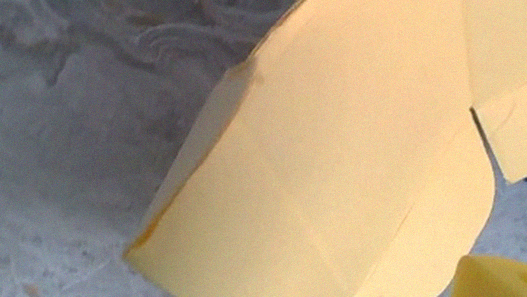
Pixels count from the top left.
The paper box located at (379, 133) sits 10.7 cm from the gripper's fingertips.
